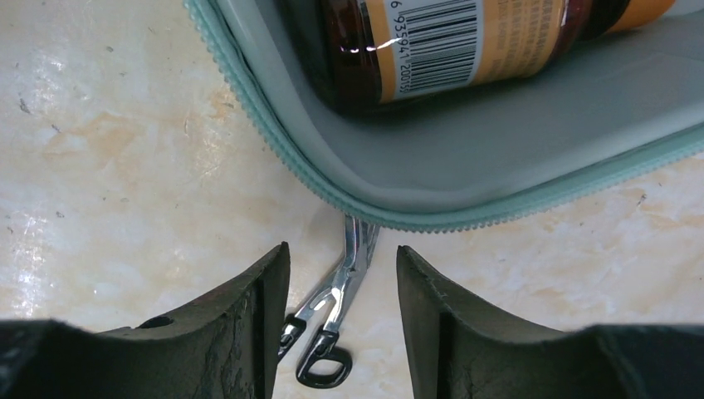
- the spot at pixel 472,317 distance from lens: 7.7 cm
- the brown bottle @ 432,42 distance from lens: 8.7 cm
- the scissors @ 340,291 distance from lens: 19.0 cm
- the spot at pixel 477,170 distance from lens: 7.9 cm
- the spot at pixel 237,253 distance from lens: 17.2 cm
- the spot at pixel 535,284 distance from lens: 20.4 cm
